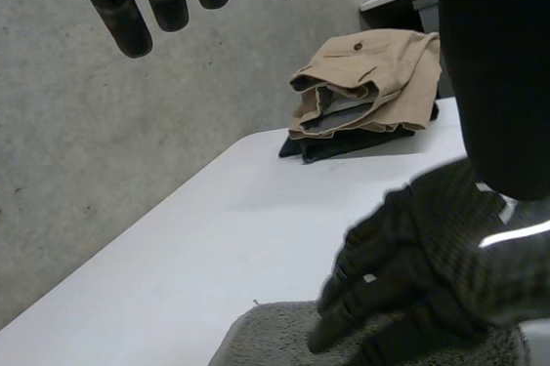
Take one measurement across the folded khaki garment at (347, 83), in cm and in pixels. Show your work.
Physical size ≈ 23.7 cm
Endpoints: (292, 88), (440, 76)
Apparent size = √((440 - 292)² + (88 - 76)²) = 148 px
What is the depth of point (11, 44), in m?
0.62
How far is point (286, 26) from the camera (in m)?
1.26
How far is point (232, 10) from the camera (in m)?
1.05
